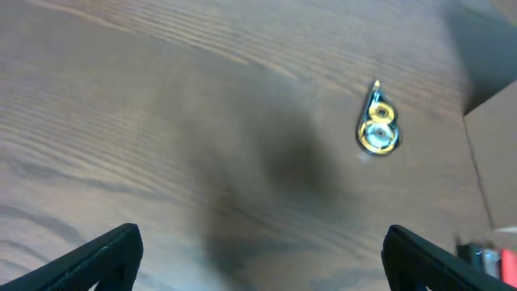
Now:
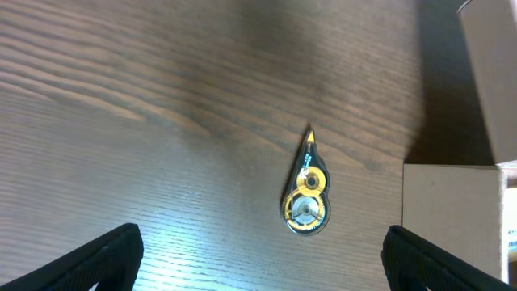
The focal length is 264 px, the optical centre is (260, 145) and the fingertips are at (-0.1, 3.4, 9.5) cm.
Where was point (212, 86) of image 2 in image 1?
[299, 51]
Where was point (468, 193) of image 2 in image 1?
out of view
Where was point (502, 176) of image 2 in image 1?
out of view
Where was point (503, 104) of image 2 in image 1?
out of view
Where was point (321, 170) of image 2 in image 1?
[389, 105]
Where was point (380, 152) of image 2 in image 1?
[438, 107]
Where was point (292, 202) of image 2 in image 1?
[366, 128]
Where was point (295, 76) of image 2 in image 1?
[359, 51]
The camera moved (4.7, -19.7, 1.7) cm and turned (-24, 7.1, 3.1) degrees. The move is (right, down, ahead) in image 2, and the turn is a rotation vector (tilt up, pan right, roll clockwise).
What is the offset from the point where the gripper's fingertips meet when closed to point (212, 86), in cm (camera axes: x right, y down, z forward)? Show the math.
In image 1: (299, 51)
Lens distortion: small
Without the rotation = (299, 51) rotated by (24, -7.1, -3.1) degrees = (262, -106)
Disparity in y = -106 - 86 = -192 px
Pixels from centre = -106 - 145 = -251 px
Depth = (focal length * move down - pixels from centre * move ahead) / disparity = (264 * (-19.7) - (-251) * 1.7) / (-192) = (-5200.8 - (-426.7)) / (-192) = -4774.1 / (-192) = 24.9 cm
Right of the camera = (x - centre x) * depth / focal length = (212 - 260) * 24.9 / 264 = -4.5 cm
Down from the camera = (y - centre y) * depth / focal length = (86 - 145) * 24.9 / 264 = -5.6 cm
Offset = (right, down, depth) - fingertips = (-4.5, -5.6, 24.9) - (-0.1, 3.4, 9.5) = (-4.4, -9.0, 15.4) cm
Would the fingertips close on that exact spot? no
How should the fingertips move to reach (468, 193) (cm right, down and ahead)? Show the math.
In image 1: out of view, so can't triangulate
Depth by eye ~ 20.6 cm
Right of the camera ~ 16.5 cm
Down from the camera ~ 3.8 cm
Offset = (right, down, depth) - fingertips = (16.5, 3.8, 20.6) - (-0.1, 3.4, 9.5) = (16.6, 0.4, 11.1) cm
Would the fingertips close on that exact spot? no
